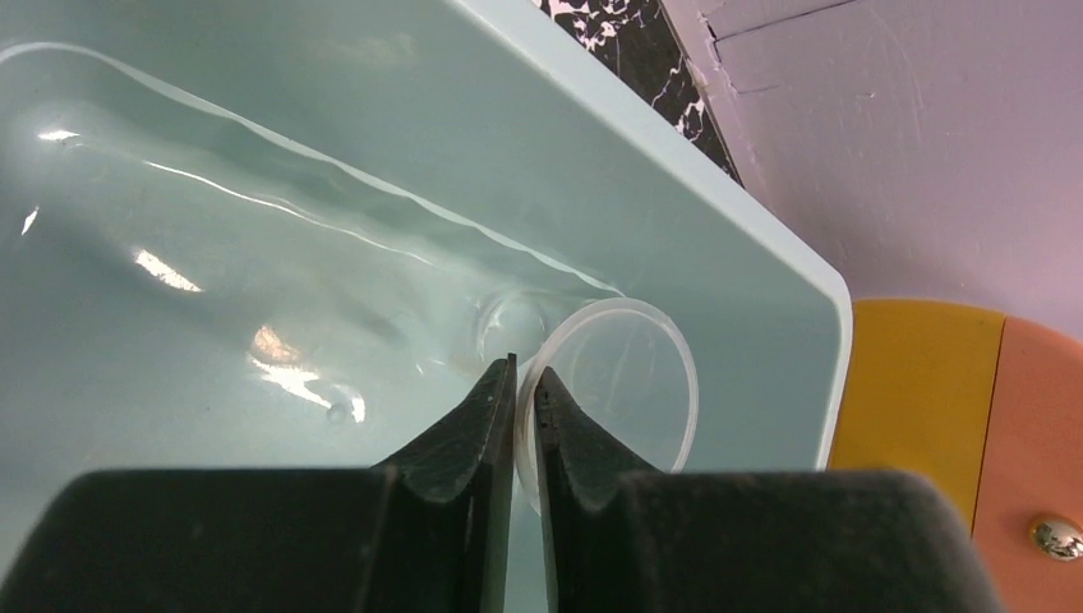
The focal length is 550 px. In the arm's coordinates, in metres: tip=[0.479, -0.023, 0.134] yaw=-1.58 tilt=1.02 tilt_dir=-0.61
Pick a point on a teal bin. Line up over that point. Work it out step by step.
Teal bin: pixel (332, 188)
Spot straight below the gripper: (344, 334)
Gap right in the image ≈ -0.012 m
Gap up in the image ≈ 0.058 m
Image right, in the arm's axes = (cos(yaw), sin(yaw)) = (cos(-1.58), sin(-1.58)) = (-0.009, -1.000)
Image up, in the arm's axes = (-sin(yaw), cos(yaw)) = (1.000, -0.009)
Move = gap right × image right + gap up × image up = -0.012 × (-0.009, -1.000) + 0.058 × (1.000, -0.009) = (0.058, 0.011) m
New position = tip + move = (0.479, -0.023) + (0.058, 0.011) = (0.537, -0.012) m
Distance to move = √(0.058² + 0.011²) = 0.059 m
Already lined up (within 0.02 m)? 0.059 ≥ 0.02, so no
